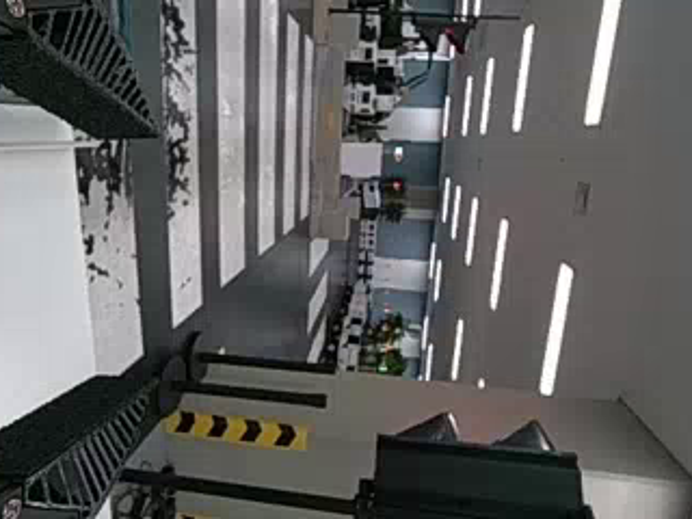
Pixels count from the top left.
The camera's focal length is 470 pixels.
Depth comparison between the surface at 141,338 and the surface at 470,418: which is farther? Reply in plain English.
Looks like the surface at 470,418.

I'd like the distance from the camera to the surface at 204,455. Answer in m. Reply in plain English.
About 2.60 metres.

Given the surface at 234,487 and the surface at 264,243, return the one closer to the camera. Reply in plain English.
The surface at 234,487, it seems.

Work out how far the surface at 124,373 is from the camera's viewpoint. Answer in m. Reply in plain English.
Roughly 2.11 metres.

